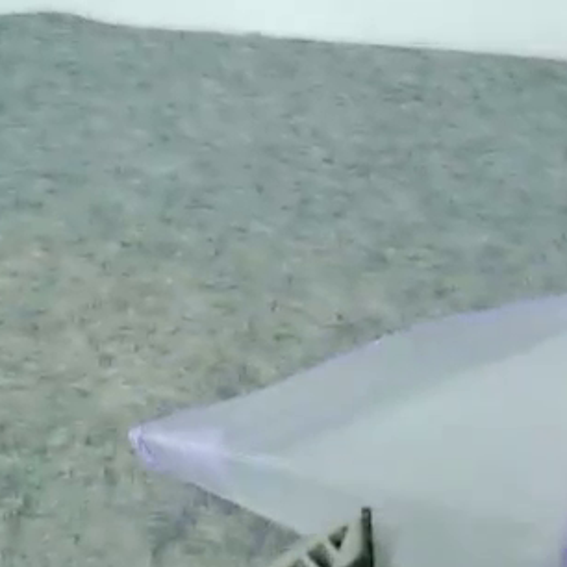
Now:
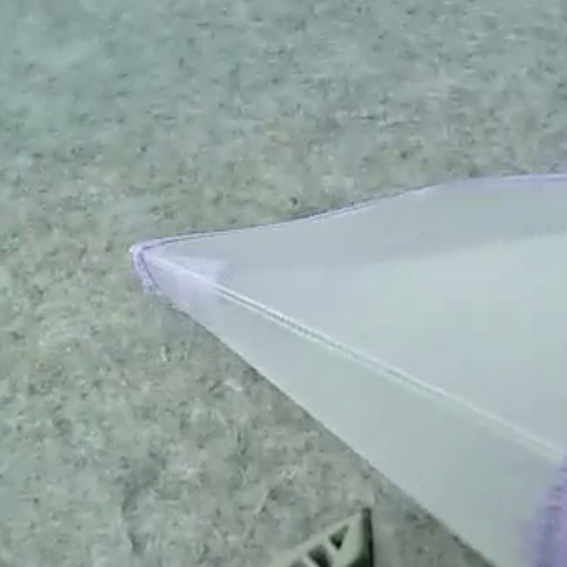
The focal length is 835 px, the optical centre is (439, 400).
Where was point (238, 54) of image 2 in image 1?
[309, 188]
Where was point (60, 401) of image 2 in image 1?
[110, 454]
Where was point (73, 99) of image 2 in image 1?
[163, 203]
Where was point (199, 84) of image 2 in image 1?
[272, 207]
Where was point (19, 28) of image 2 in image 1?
[127, 138]
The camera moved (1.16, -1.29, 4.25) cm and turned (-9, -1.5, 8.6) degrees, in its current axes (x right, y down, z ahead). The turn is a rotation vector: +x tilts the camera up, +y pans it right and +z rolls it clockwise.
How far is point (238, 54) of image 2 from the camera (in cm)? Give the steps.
Same point in image 1: (309, 188)
Lens distortion: small
Without the rotation = (309, 188) rotated by (9, 1.5, -8.6) degrees = (283, 65)
Parallax in x = 283 - 238 = 45 px
Pixels from centre = 283 - 439 = -156 px
Depth = (focal length * move right - pixels from centre * move ahead) / parallax = (835 * 1.16 - (-156) * 4.25) / 45 = (968.6 - (-663)) / 45 = 1631.6 / 45 = 36.3 cm
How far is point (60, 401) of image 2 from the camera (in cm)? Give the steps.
Same point in image 1: (110, 454)
Lens distortion: small
Without the rotation = (110, 454) rotated by (9, 1.5, -8.6) degrees = (138, 370)
Parallax in x = 138 - 60 = 78 px
Pixels from centre = 138 - 439 = -301 px
Depth = (focal length * move right - pixels from centre * move ahead) / parallax = (835 * 1.16 - (-301) * 4.25) / 78 = (968.6 - (-1279.25)) / 78 = 2247.85 / 78 = 28.8 cm
